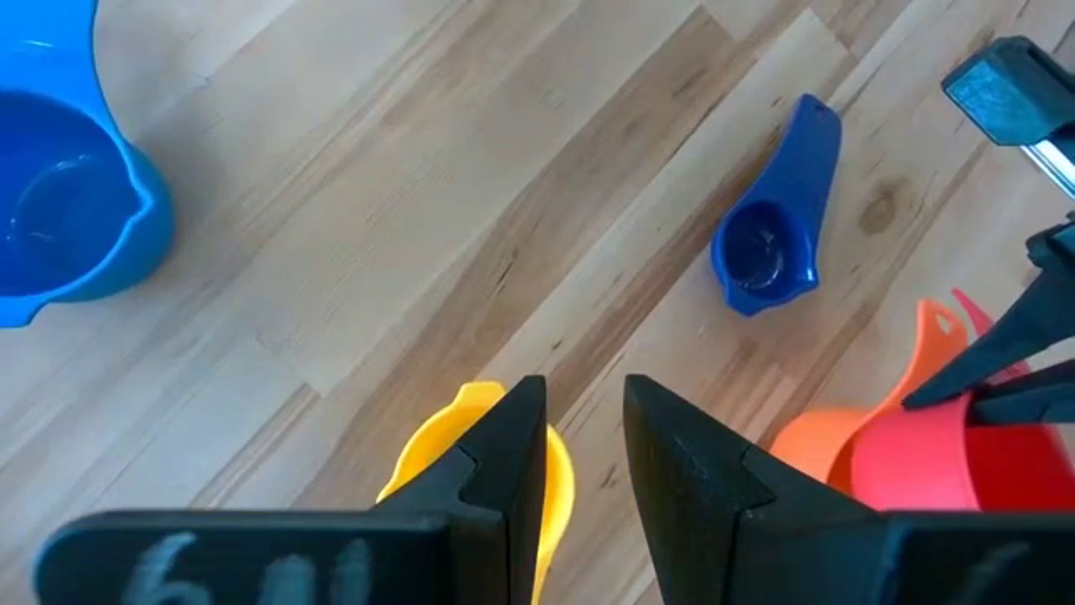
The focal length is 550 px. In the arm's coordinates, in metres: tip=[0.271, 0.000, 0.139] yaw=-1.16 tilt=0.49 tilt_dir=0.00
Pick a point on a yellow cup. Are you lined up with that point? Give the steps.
Yellow cup: at (472, 395)
Spot straight below the gripper: (497, 380)
Error right in the picture ~ -0.015 m
Error up in the picture ~ -0.004 m
Picture right, in the arm's axes = (cos(yaw), sin(yaw)) = (cos(-1.16), sin(-1.16)) = (0.399, -0.917)
Picture up, in the arm's axes = (-sin(yaw), cos(yaw)) = (0.917, 0.399)
Move = error right * picture right + error up * picture up = -0.015 * (0.399, -0.917) + (-0.004) * (0.917, 0.399) = (-0.010, 0.012) m
Goal = tip + move = (0.271, 0.000) + (-0.010, 0.012) = (0.261, 0.012) m
Distance to move = sqrt((-0.010)**2 + 0.012**2) = 0.016 m
Lined up (within 0.02 m)? 0.016 < 0.02, so yes
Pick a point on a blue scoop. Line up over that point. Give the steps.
Blue scoop: at (84, 192)
Spot straight below the gripper: (497, 380)
Error right in the picture ~ -0.174 m
Error up in the picture ~ 0.080 m
Picture right, in the arm's axes = (cos(yaw), sin(yaw)) = (cos(-1.16), sin(-1.16)) = (0.399, -0.917)
Picture up, in the arm's axes = (-sin(yaw), cos(yaw)) = (0.917, 0.399)
Move = error right * picture right + error up * picture up = -0.174 * (0.399, -0.917) + 0.080 * (0.917, 0.399) = (0.004, 0.191) m
Goal = tip + move = (0.271, 0.000) + (0.004, 0.191) = (0.275, 0.191) m
Distance to move = sqrt(0.004**2 + 0.191**2) = 0.191 m
Lined up already (within 0.02 m)? 0.191 >= 0.02, so no
